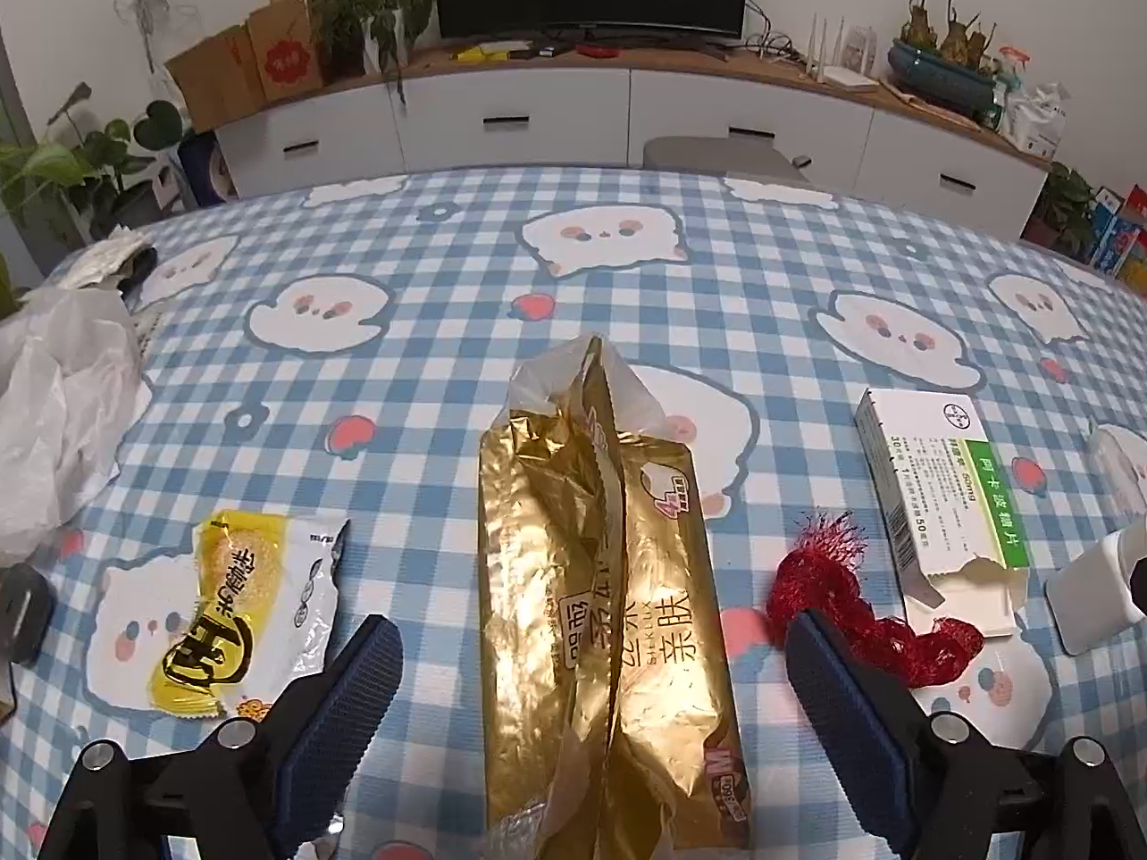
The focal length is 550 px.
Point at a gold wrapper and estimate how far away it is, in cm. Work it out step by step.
Location: (565, 616)
Edge pixels: (483, 655), (718, 616)
Apparent size = sqrt((718 - 483)^2 + (655 - 616)^2) = 238 px
Actual size ≈ 7.8 cm
Depth = focal length * actual size / apparent size = 550 * 7.8 / 238 = 18.0 cm
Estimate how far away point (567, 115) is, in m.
1.060
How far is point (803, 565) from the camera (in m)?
0.177
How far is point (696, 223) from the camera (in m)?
0.330
